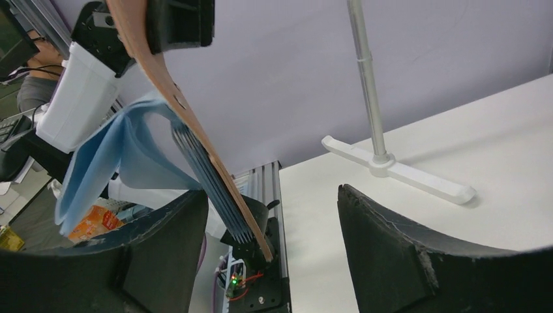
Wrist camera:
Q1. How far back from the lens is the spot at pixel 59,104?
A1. 34.4 cm.

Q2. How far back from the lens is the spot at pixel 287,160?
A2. 80.6 cm.

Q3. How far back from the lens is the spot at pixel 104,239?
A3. 7.9 cm.

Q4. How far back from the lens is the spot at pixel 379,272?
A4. 9.0 cm.

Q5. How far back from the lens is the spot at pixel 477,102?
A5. 67.1 cm.

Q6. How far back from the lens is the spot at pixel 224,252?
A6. 61.6 cm.

